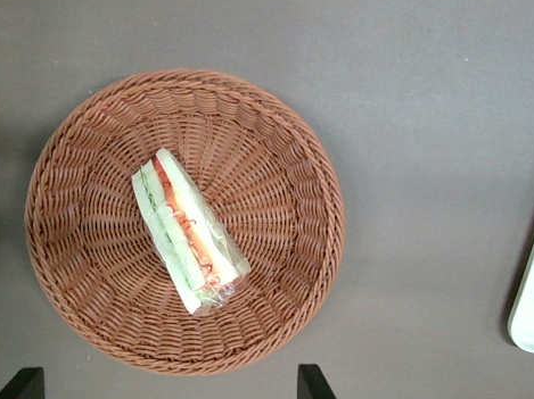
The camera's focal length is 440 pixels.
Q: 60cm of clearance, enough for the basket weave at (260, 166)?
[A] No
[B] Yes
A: B
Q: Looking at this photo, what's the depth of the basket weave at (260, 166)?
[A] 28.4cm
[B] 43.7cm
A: B
